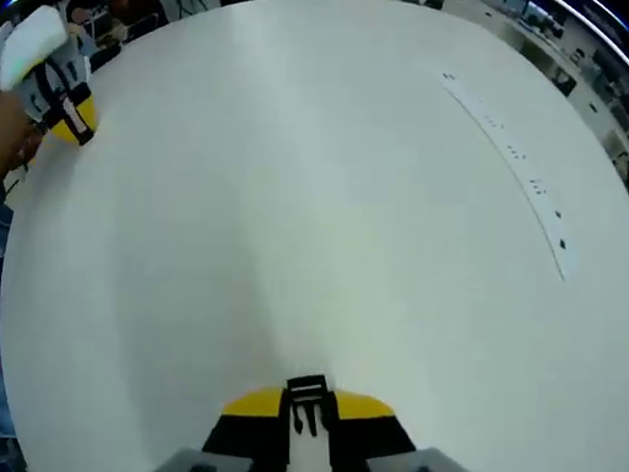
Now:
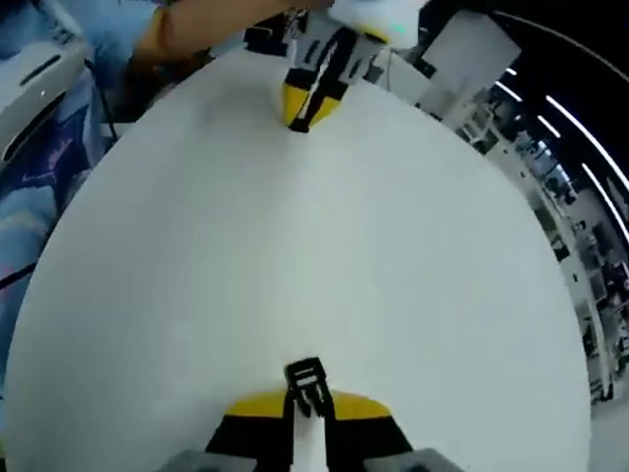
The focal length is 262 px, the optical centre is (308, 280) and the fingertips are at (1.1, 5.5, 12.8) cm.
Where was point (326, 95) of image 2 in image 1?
[78, 102]
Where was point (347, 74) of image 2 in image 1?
[72, 79]
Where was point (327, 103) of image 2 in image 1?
[83, 108]
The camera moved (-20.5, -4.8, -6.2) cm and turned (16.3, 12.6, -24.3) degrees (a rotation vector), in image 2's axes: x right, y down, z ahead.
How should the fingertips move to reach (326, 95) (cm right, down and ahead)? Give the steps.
In image 1: (78, 102)
Lens distortion: too large to triangulate
Depth by eye ~ 21.5 cm
Right of the camera ~ 1.9 cm
Down from the camera ~ -18.8 cm
Offset = (right, down, depth) - fingertips = (1.9, -18.8, 21.5) - (1.1, 5.5, 12.8) = (0.8, -24.3, 8.7) cm
Between the fingers? no
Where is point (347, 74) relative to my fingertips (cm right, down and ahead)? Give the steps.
In image 1: (72, 79)
Lens distortion: too large to triangulate
Depth by eye ~ 19.4 cm
Right of the camera ~ 3.8 cm
Down from the camera ~ -20.3 cm
Offset = (right, down, depth) - fingertips = (3.8, -20.3, 19.4) - (1.1, 5.5, 12.8) = (2.7, -25.8, 6.6) cm
Between the fingers? no
